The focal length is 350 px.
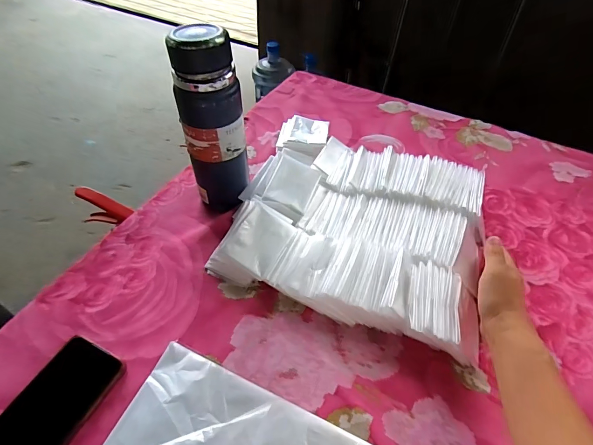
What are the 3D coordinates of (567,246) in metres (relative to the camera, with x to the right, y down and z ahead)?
(0.379, 0.034, 0.497)

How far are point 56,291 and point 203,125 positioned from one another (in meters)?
0.268

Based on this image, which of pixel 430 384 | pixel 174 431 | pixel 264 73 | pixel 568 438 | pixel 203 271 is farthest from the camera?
pixel 264 73

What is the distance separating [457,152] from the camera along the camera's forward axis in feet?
2.020

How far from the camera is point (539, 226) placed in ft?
1.689

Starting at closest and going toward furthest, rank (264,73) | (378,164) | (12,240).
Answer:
(378,164)
(12,240)
(264,73)

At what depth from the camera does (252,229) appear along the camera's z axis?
0.446m

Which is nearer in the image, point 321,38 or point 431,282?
point 431,282

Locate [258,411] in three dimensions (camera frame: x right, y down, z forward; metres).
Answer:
(-0.036, 0.179, 0.337)

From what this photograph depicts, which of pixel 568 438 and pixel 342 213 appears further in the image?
pixel 342 213

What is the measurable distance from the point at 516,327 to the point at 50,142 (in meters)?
1.464

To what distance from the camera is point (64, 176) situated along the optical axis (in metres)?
1.311

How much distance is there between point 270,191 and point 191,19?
249.3 cm

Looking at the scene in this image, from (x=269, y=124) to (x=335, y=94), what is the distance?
0.530 ft

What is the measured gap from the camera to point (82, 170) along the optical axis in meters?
1.321

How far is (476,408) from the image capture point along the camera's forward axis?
1.195ft

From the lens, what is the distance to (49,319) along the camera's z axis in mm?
406

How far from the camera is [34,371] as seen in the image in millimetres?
368

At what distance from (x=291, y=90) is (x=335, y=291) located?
1.585ft

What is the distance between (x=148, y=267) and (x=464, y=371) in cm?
39.6

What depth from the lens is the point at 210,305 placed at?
0.430 meters

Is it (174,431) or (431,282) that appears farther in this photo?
(431,282)

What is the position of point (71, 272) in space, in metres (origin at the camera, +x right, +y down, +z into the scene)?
(-0.287, 0.064, 0.452)
